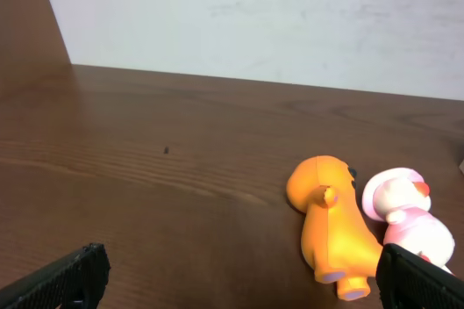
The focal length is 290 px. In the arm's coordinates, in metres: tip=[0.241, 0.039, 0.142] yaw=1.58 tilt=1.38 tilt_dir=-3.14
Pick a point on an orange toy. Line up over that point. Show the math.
Orange toy: pixel (342, 248)
Where the gripper would land: below the picture
Gap right in the picture ≈ 0.085 m
Gap up in the picture ≈ 0.079 m
Picture right, in the arm's axes = (cos(yaw), sin(yaw)) = (cos(1.58), sin(1.58)) = (-0.009, 1.000)
Picture up, in the arm's axes = (-sin(yaw), cos(yaw)) = (-1.000, -0.009)
Move = gap right × picture right + gap up × picture up = 0.085 × (-0.009, 1.000) + 0.079 × (-1.000, -0.009) = (-0.080, 0.084) m
New position = tip + move = (0.241, 0.039) + (-0.080, 0.084) = (0.161, 0.123) m
Distance to move = √((-0.080)² + 0.084²) = 0.116 m
Lined up before moving (within 0.02 m)? 0.116 ≥ 0.02, so no
